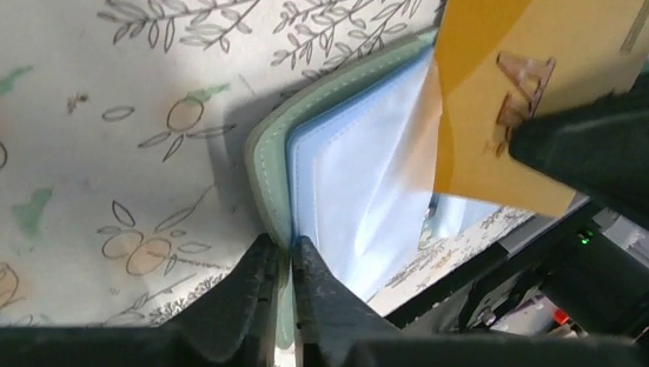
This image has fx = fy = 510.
The spot at (574, 284) is at a depth of 370mm.
In this image, the depth of the spot at (67, 288) is roughly 115mm.
The photo places the spot at (308, 318) at a depth of 86mm.
Measured from the camera, the spot at (640, 285) is 352mm away.
From the lens, the spot at (249, 178) is about 131mm away.
Judging by eye, the spot at (331, 149) is 129mm from the camera.
